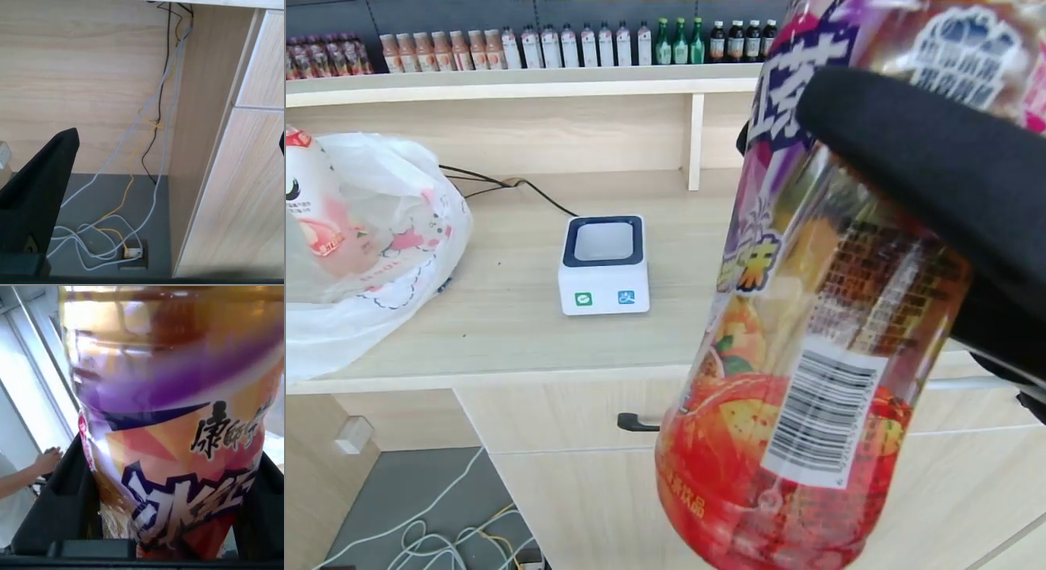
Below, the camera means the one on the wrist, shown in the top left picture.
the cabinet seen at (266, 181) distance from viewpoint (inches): 17
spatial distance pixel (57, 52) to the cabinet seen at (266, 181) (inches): 30
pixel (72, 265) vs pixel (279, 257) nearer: pixel (279, 257)
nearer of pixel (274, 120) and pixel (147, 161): pixel (274, 120)
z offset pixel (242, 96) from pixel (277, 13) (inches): 2
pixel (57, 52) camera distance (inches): 36
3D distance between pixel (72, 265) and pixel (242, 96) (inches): 40
